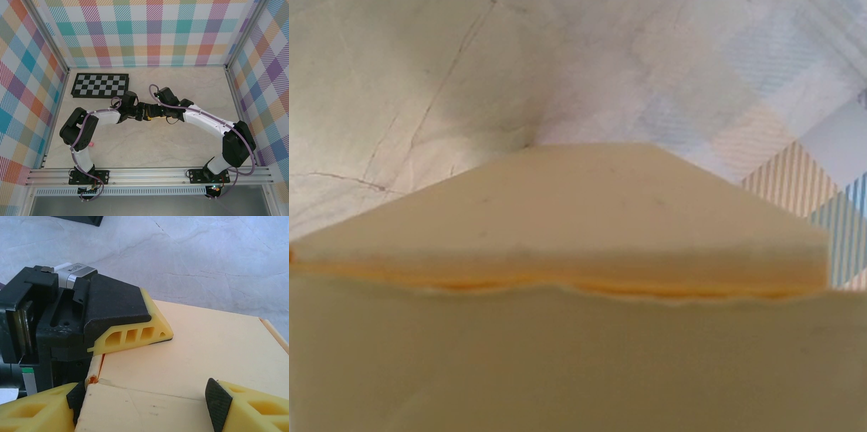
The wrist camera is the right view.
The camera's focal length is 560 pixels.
[INFO] true distance pixel <390, 146> to pixel <766, 168>: 0.632 m
[INFO] pixel <400, 10> z distance from camera: 0.098 m
[INFO] pixel <662, 406> distance to camera: 0.046 m
[INFO] closer one (pixel <812, 344>, pixel <390, 146>): pixel <812, 344>
[INFO] viewer distance to pixel <594, 115>: 0.195 m
